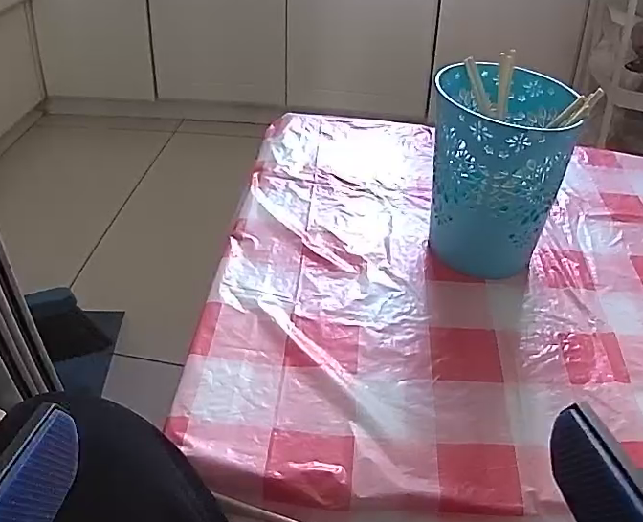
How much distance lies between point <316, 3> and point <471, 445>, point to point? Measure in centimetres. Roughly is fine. 126 centimetres.
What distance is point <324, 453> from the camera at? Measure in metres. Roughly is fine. 0.38 metres.
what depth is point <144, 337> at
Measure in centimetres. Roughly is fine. 104 centimetres.
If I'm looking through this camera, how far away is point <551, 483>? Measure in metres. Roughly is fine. 0.36 metres.
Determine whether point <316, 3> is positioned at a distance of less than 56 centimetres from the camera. No.
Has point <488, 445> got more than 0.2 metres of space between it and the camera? Yes.
